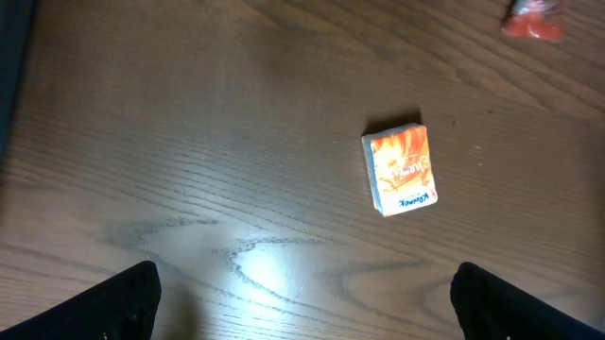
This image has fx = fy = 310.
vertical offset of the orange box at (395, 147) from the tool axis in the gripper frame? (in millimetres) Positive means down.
24
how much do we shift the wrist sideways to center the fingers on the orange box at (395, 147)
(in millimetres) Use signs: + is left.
-77
